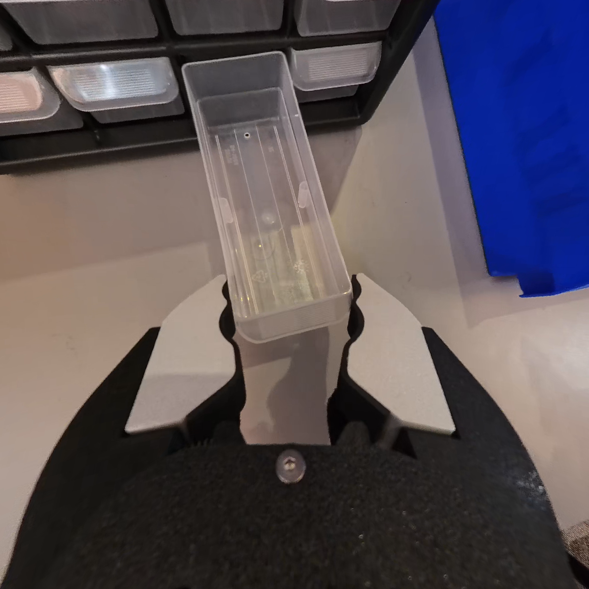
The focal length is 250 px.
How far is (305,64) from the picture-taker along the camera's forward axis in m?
0.142

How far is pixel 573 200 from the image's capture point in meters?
0.145

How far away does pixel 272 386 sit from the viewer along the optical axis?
0.180 meters

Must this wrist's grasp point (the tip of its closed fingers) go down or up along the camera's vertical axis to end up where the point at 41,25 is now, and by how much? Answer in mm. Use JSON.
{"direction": "up", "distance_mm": 102}

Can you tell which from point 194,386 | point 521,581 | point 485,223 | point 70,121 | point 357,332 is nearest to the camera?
point 521,581

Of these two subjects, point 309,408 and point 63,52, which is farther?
point 309,408

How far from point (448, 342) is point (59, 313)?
0.287m

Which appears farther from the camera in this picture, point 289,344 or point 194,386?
point 289,344

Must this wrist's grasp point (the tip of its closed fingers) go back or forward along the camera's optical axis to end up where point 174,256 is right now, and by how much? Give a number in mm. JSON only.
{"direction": "forward", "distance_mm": 33}

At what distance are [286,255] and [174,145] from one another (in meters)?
0.109

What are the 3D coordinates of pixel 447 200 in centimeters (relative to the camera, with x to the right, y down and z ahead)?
(13.3, -8.1, 21.4)

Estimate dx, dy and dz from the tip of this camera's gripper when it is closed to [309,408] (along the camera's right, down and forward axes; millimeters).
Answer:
(12, 94, 40)

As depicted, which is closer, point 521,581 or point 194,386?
point 521,581

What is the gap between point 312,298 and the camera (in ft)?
0.510

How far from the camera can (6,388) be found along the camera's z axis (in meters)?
0.155

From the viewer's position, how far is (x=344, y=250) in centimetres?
19.7

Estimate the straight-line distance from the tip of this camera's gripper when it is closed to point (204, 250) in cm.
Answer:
7.8

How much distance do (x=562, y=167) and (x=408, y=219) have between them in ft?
0.292

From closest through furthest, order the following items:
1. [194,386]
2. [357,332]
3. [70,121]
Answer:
[194,386]
[357,332]
[70,121]

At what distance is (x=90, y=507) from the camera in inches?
1.84

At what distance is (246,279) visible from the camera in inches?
5.98

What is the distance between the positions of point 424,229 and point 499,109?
0.309 feet

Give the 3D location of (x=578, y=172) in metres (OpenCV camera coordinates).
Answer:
(0.162, -0.070, 0.141)

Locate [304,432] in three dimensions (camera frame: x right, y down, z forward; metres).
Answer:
(0.008, 0.101, 0.181)

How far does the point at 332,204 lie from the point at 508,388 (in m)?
0.214

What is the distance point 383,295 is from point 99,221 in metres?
0.191

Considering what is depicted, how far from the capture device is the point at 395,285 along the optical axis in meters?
0.201
